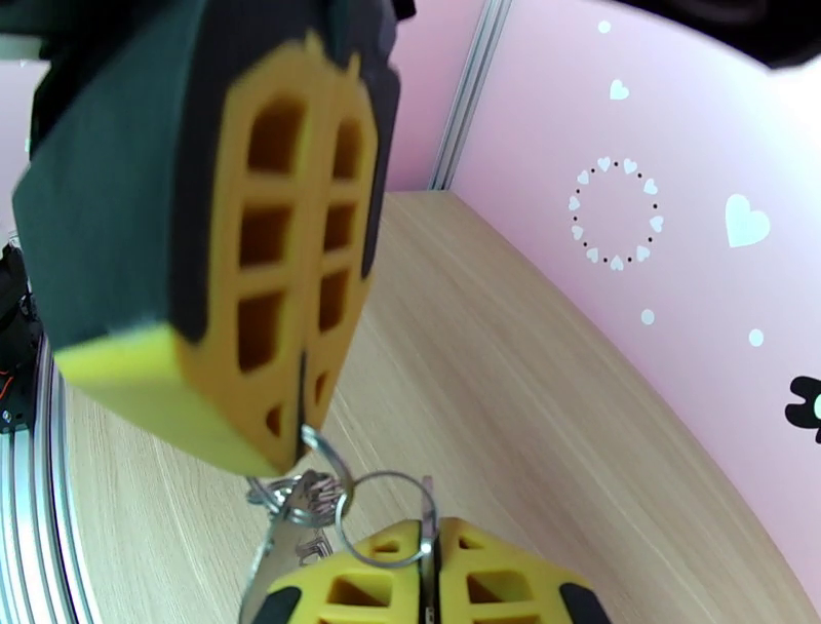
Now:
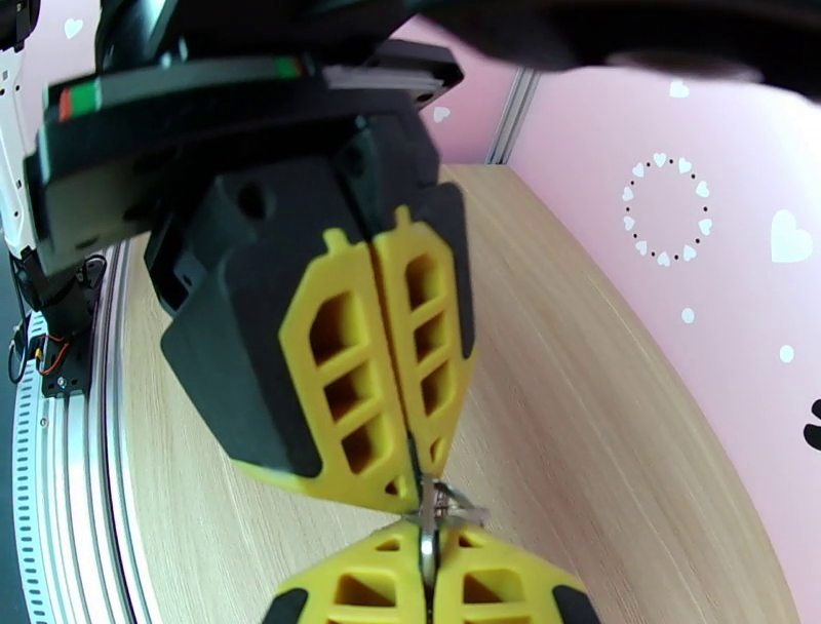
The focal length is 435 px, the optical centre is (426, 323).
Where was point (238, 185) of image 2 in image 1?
moved
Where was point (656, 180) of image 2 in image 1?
[602, 184]
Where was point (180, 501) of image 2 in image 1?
[127, 539]
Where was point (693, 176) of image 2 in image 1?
[639, 175]
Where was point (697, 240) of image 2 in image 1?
[649, 239]
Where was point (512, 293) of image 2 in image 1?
[463, 310]
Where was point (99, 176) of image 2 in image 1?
moved
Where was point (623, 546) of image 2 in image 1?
[613, 556]
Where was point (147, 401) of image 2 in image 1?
[90, 436]
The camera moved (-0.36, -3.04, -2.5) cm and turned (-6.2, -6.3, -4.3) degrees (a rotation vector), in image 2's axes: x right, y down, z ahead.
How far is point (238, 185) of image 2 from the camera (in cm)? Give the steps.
Same point in image 1: it moved, so can't triangulate
Estimated depth ~ 5.8 cm
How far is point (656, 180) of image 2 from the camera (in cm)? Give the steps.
Same point in image 1: (602, 184)
Lens distortion: too large to triangulate
Estimated depth ~ 55.7 cm
